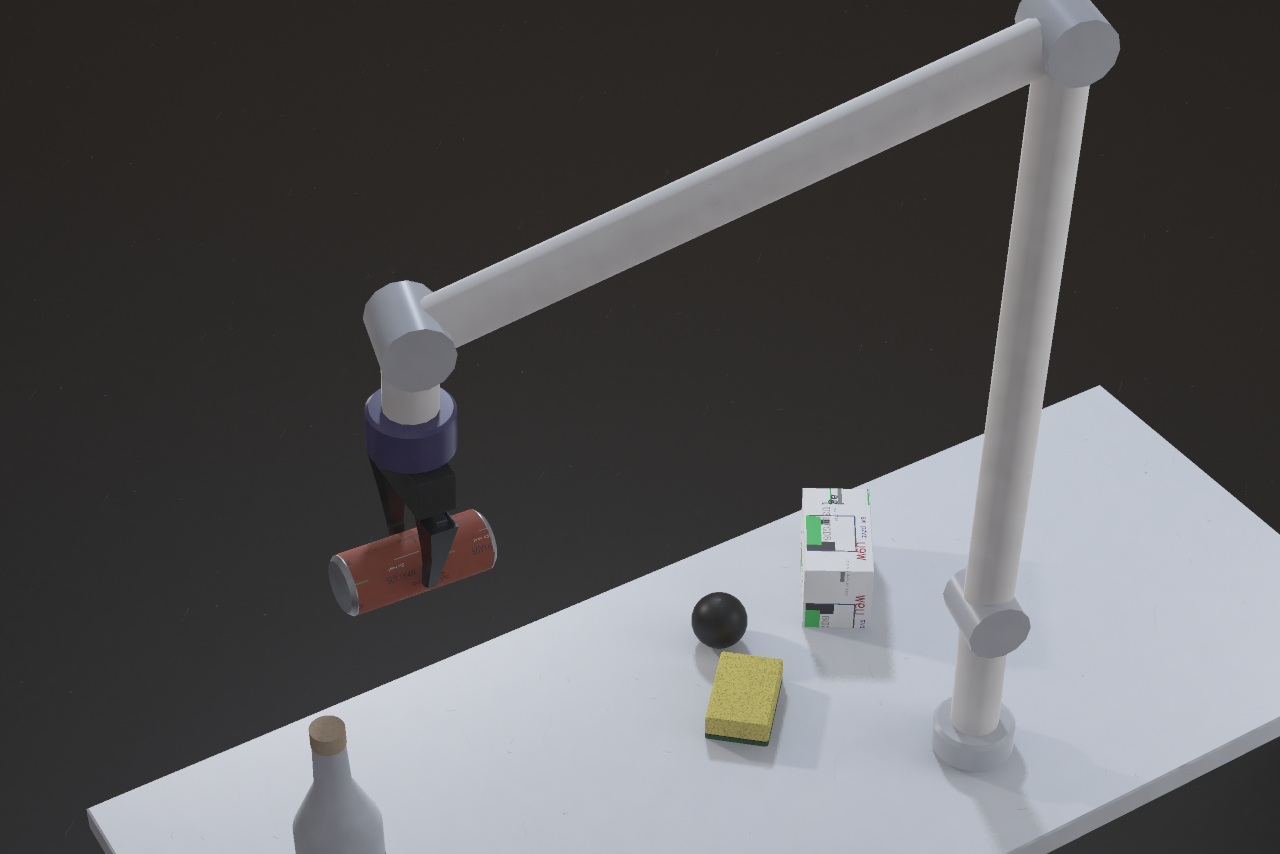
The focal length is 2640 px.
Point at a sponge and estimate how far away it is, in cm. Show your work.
Position in the image: (744, 699)
Endpoints: (711, 692), (776, 705)
Apparent size = sqrt((776 - 711)^2 + (705 - 692)^2) = 66 px
True size: about 6.4 cm
Depth = focal length * true size / apparent size = 2640 * 6.4 / 66 = 256.0 cm
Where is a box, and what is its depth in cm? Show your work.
Position in the image: (836, 558)
Endpoints: (837, 489), (837, 627)
Apparent size = 627 - 489 = 138 px
True size: about 14.6 cm
Depth = focal length * true size / apparent size = 2640 * 14.6 / 138 = 279.3 cm
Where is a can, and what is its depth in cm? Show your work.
Position in the image: (402, 565)
Endpoints: (332, 589), (493, 535)
Apparent size = sqrt((493 - 332)^2 + (589 - 535)^2) = 170 px
True size: about 14.1 cm
Depth = focal length * true size / apparent size = 2640 * 14.1 / 170 = 219.0 cm
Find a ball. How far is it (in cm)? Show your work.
Position in the image: (719, 620)
Endpoints: (691, 620), (747, 620)
Apparent size = 747 - 691 = 56 px
True size: about 5.6 cm
Depth = focal length * true size / apparent size = 2640 * 5.6 / 56 = 264.0 cm
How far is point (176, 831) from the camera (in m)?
2.468
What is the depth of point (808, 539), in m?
2.665
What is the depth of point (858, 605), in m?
2.656
